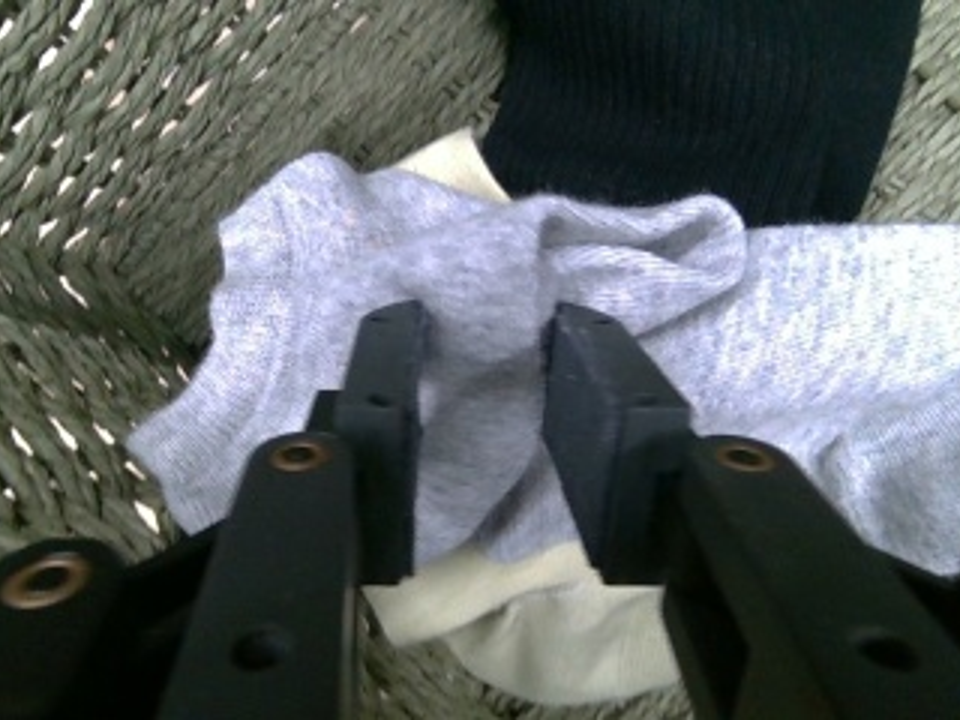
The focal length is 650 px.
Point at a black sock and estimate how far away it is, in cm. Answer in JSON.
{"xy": [706, 91], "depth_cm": 13.1}
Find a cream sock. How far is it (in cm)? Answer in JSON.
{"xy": [526, 637], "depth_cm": 15.4}
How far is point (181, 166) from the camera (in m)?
0.173
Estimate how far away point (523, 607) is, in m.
0.150
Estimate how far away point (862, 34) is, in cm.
13.2
